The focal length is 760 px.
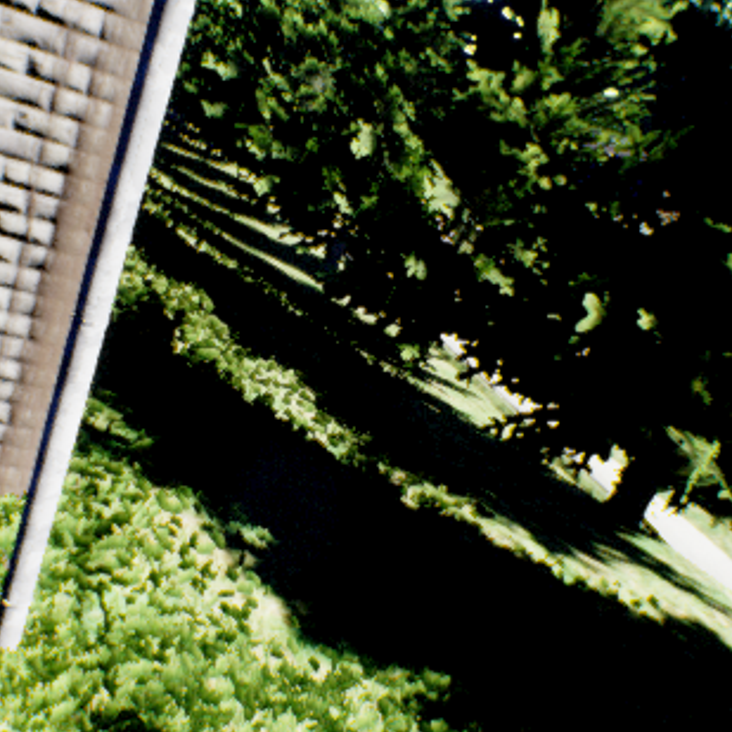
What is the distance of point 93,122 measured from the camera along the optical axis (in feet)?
10.5

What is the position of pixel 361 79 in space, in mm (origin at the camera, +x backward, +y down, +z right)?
(-16225, -6168, -145)

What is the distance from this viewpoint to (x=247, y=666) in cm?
354

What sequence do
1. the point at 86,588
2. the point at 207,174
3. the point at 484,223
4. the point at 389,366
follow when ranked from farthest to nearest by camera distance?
the point at 207,174, the point at 389,366, the point at 484,223, the point at 86,588

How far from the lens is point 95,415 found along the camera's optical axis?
4828 millimetres

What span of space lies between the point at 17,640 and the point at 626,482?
23.2 ft

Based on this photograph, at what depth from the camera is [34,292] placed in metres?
3.41

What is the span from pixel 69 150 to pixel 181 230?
1004 cm

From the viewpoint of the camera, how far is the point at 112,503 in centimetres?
416

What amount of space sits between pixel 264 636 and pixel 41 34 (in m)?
3.01

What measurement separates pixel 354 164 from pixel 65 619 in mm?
10703

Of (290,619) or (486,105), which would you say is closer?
(290,619)

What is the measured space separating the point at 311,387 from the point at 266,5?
67.5 feet

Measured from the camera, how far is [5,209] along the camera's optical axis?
3224mm

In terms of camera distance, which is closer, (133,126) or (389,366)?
(133,126)

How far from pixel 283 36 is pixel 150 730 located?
26423 millimetres

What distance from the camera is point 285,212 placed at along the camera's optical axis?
17534mm

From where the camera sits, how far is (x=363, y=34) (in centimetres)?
1676

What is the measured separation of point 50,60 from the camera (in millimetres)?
3050

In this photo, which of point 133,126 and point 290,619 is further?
point 290,619

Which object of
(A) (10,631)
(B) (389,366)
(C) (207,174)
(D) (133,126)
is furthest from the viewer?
(C) (207,174)

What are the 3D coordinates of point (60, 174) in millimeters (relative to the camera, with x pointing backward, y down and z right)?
(-3241, -854, -1359)

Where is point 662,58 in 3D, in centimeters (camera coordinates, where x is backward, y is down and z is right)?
(-773, -305, 290)
